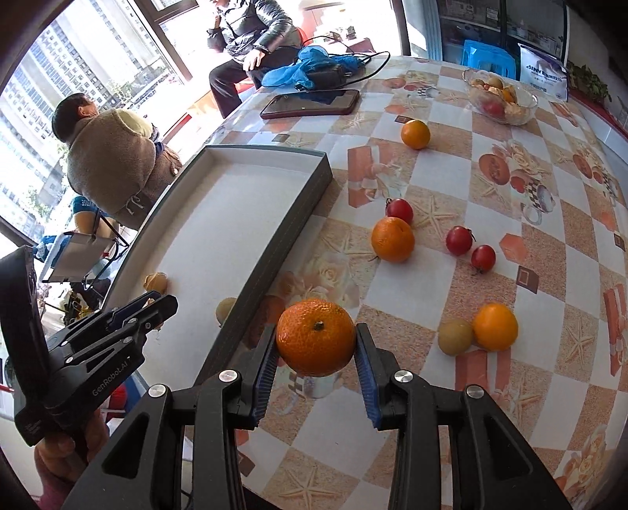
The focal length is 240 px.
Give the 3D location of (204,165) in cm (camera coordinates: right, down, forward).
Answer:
(-16.7, -15.3, 31.2)

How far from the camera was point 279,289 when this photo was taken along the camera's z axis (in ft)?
0.695

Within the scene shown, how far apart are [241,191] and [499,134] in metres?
0.353

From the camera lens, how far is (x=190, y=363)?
201mm

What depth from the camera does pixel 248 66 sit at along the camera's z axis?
2.825 feet

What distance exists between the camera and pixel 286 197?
252 millimetres

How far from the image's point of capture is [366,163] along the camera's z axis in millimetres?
245

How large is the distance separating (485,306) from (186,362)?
0.266m

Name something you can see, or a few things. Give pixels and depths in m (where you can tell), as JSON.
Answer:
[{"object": "mandarin", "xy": [316, 336], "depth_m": 0.095}, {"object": "table", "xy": [546, 408]}]

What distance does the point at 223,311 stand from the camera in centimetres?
18.9

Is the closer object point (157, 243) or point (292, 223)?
point (292, 223)

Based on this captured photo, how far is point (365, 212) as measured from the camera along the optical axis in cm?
21.9

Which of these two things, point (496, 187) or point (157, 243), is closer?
point (496, 187)

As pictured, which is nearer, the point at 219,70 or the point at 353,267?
the point at 353,267

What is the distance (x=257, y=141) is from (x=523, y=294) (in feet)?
1.250

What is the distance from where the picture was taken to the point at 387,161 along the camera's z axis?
0.240m

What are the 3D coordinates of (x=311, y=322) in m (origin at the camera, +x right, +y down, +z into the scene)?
(-0.002, 0.023, 0.099)

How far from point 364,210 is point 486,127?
0.762ft
